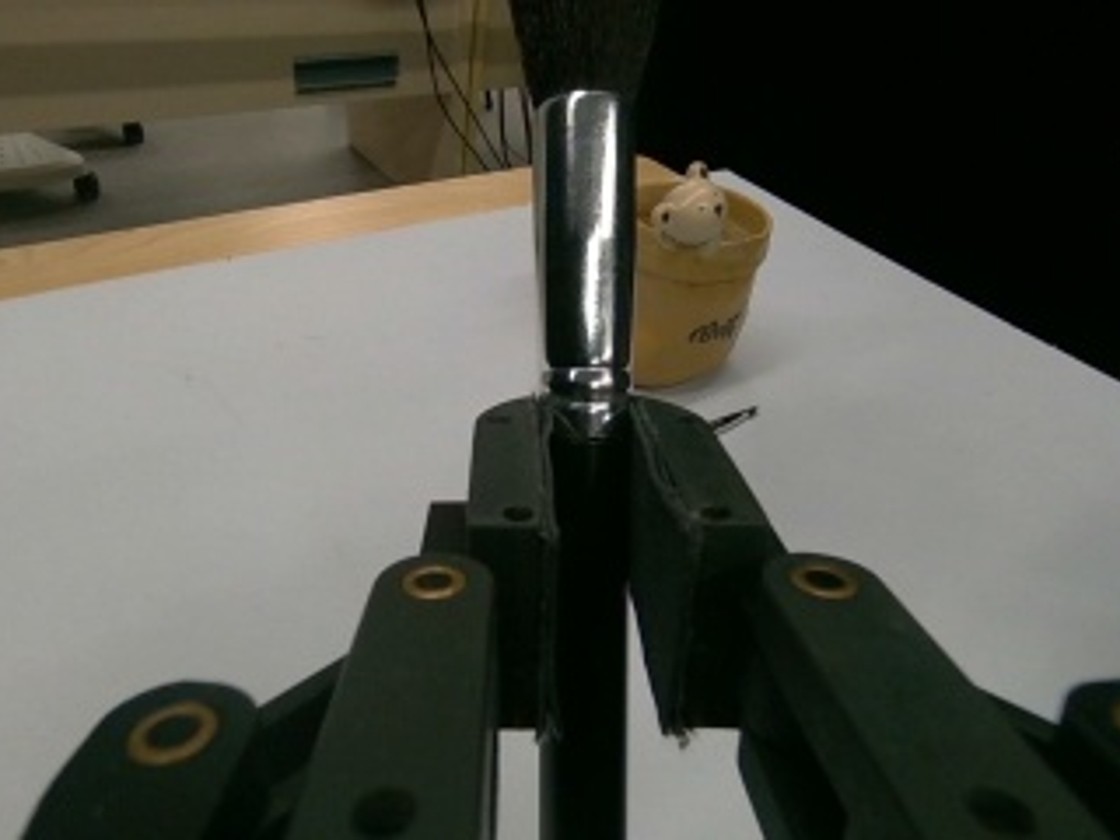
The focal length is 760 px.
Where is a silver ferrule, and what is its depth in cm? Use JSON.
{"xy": [582, 131], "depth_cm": 8.7}
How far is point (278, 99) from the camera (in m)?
1.431
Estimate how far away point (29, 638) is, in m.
0.236
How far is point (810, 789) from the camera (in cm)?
6.4
